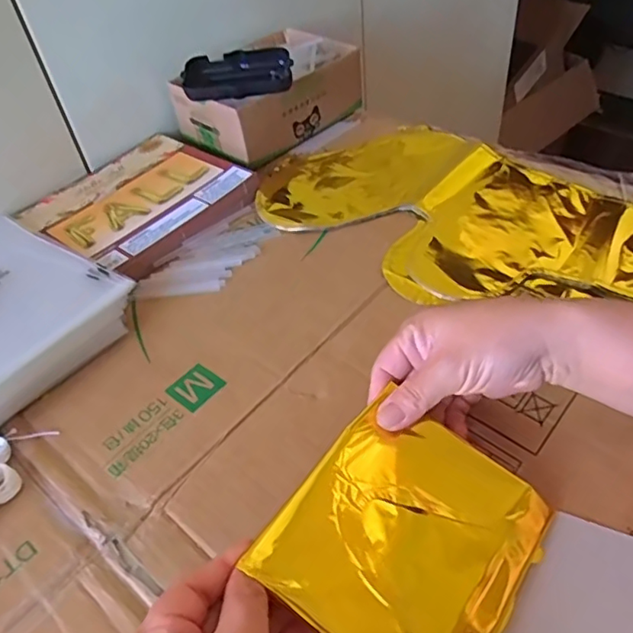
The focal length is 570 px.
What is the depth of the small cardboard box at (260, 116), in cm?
64.6
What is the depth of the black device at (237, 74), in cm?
58.4
